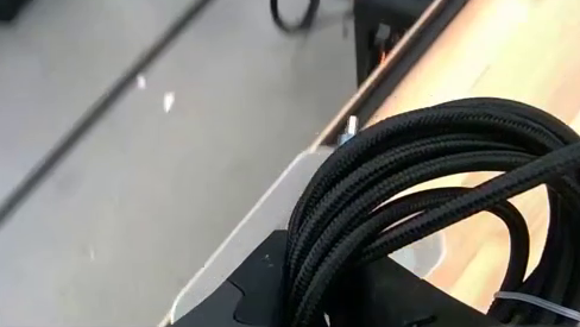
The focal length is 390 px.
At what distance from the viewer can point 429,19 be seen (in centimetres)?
42.8

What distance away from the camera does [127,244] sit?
1430 millimetres

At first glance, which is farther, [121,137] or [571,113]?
[121,137]

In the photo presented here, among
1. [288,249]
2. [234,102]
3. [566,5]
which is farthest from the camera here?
[234,102]

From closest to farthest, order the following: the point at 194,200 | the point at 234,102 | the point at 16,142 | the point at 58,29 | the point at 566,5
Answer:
the point at 566,5, the point at 194,200, the point at 234,102, the point at 16,142, the point at 58,29

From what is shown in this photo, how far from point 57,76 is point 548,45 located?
2.011 meters

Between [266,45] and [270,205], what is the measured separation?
140.5 centimetres

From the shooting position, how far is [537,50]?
1.335 feet

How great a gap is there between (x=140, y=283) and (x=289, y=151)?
0.723 m

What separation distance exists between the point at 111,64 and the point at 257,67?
722mm

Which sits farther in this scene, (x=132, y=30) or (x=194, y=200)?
(x=132, y=30)

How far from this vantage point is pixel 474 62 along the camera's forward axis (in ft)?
1.368

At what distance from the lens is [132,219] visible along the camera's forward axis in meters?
1.464

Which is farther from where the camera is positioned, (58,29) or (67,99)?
(58,29)

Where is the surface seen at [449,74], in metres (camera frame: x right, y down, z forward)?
(0.171, -0.095, 0.418)

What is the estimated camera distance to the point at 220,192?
1.428 metres

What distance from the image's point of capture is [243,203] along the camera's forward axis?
54.85 inches

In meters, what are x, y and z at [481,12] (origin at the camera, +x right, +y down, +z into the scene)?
(0.213, -0.168, 0.437)

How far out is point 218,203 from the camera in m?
1.413

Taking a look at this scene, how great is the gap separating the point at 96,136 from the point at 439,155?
5.891 feet

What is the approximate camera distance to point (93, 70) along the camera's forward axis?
1796 mm

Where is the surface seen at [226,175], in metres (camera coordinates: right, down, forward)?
(-0.240, 0.046, 1.447)

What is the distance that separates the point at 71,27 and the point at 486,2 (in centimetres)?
205.4
